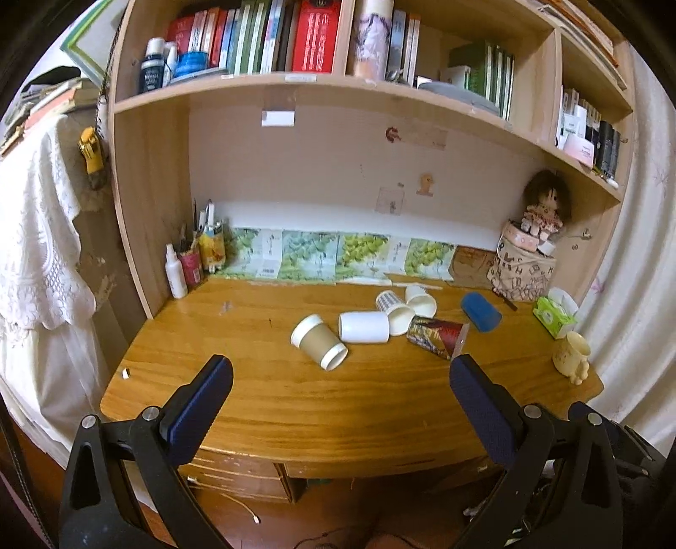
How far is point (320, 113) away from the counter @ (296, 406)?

approx. 625 millimeters

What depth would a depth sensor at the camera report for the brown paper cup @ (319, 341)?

approx. 426 millimeters

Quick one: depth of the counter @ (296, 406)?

approx. 373 millimeters

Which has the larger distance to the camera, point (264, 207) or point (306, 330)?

point (264, 207)

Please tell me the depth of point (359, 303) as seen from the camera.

approx. 619 millimeters

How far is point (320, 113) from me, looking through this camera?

approx. 534 millimeters

